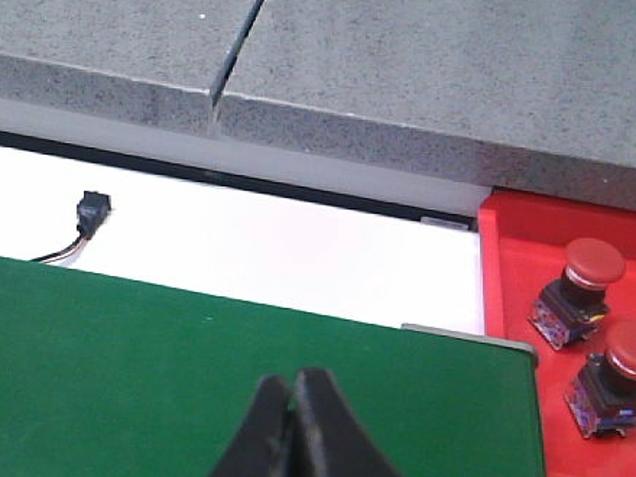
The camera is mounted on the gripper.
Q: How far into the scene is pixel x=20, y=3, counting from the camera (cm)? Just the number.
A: 57.7
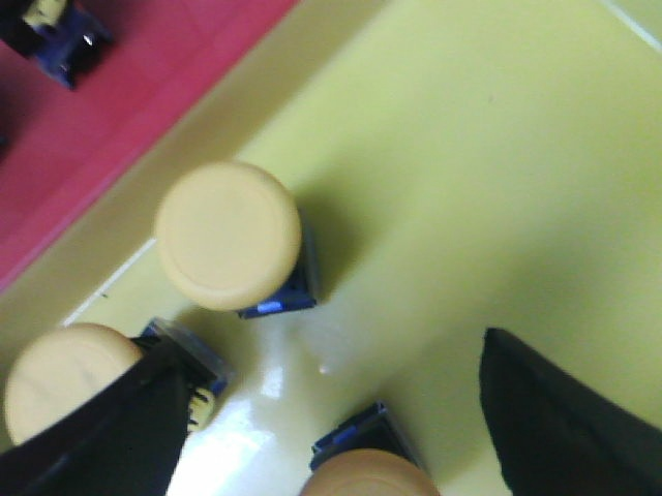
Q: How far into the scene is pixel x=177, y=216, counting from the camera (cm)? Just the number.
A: 13.1
